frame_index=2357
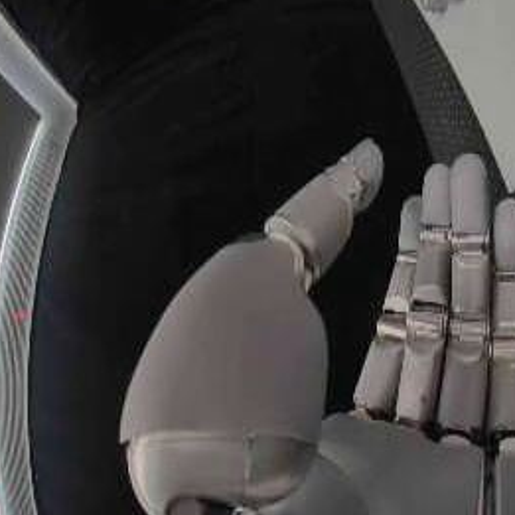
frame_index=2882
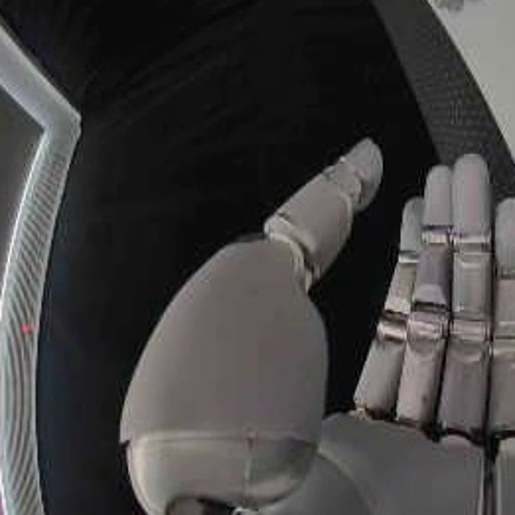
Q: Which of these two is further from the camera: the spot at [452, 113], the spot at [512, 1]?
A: spot at [452, 113]
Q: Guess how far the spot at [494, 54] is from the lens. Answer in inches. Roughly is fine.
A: 5
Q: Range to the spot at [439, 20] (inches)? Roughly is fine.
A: 7
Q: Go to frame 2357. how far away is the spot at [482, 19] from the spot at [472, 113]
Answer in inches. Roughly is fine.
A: 3
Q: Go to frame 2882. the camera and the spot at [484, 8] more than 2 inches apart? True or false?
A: True
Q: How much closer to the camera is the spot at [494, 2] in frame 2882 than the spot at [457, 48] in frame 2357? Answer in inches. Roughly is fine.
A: 3
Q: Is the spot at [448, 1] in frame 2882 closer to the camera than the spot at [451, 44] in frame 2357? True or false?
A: True
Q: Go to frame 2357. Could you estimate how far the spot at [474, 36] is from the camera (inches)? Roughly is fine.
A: 5
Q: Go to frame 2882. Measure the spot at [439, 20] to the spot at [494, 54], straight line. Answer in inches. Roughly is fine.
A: 4
